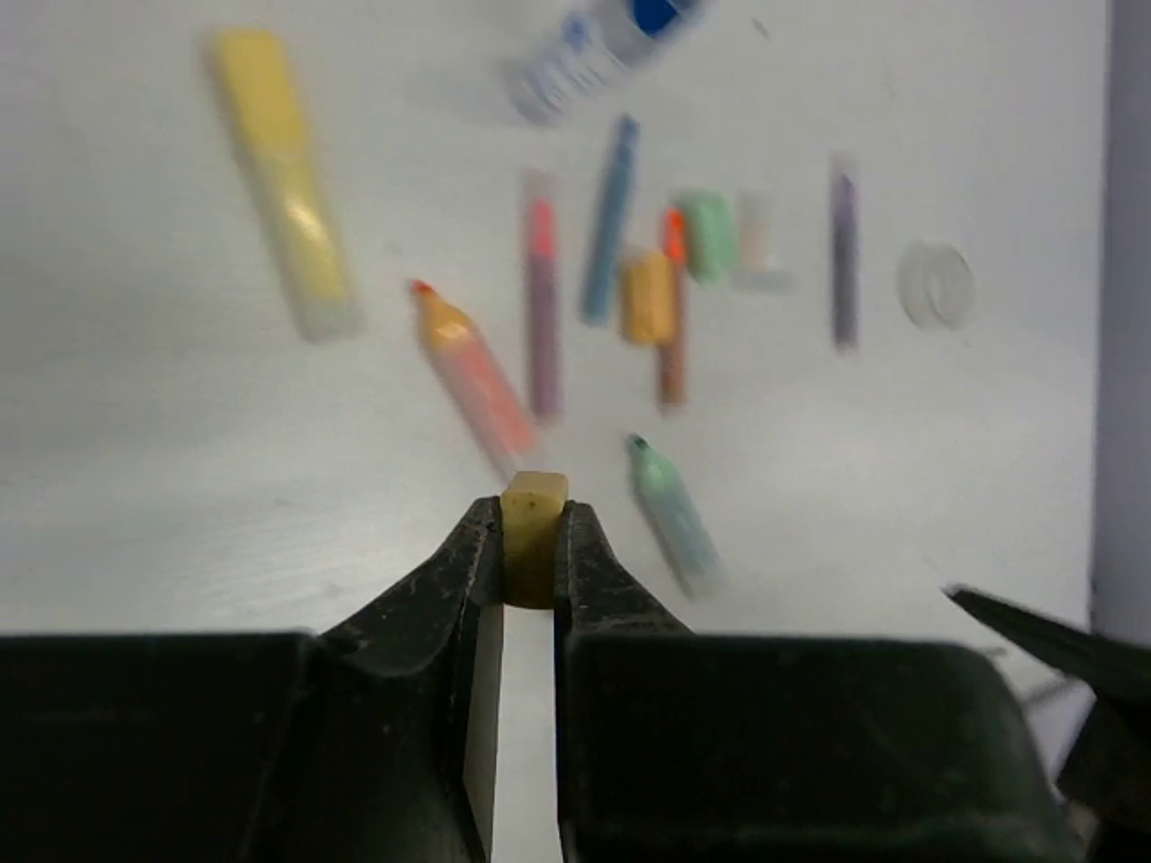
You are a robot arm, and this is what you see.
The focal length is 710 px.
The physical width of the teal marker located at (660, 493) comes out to 0.02 m.
